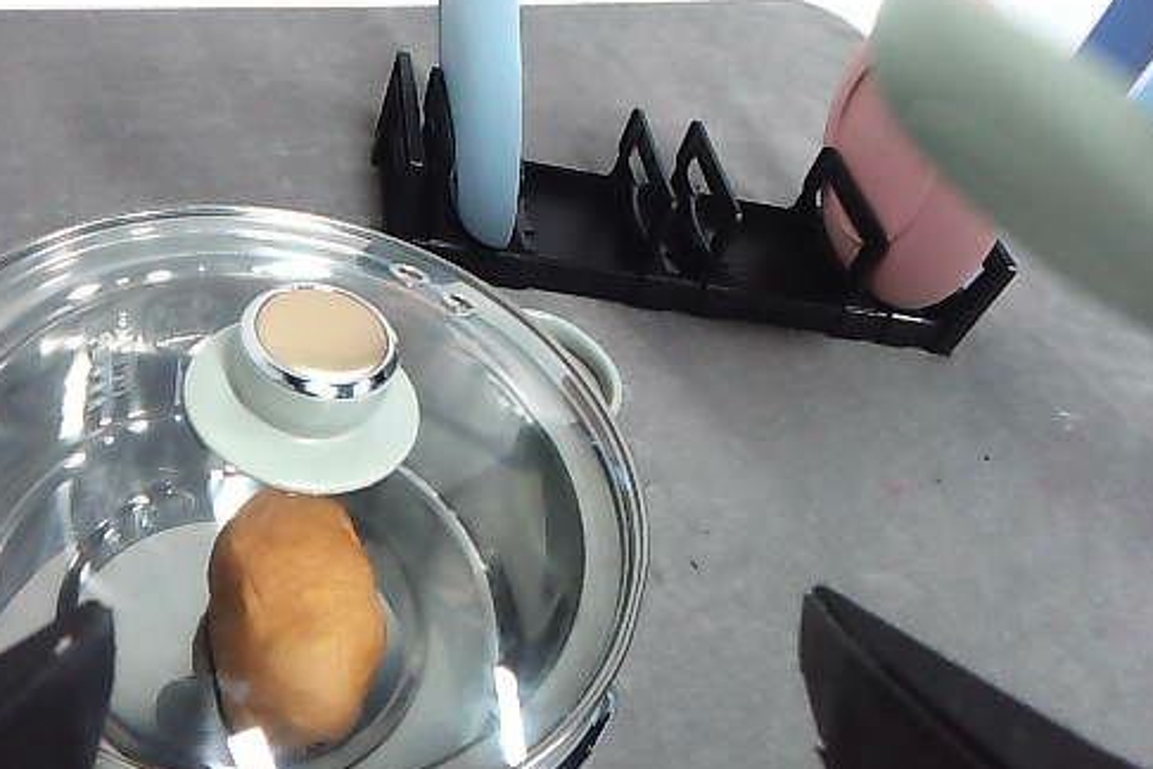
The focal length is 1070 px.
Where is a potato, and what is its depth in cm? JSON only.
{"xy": [292, 613], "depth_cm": 35.1}
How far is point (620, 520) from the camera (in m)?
0.379
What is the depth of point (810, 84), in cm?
102.4
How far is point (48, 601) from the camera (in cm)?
40.1
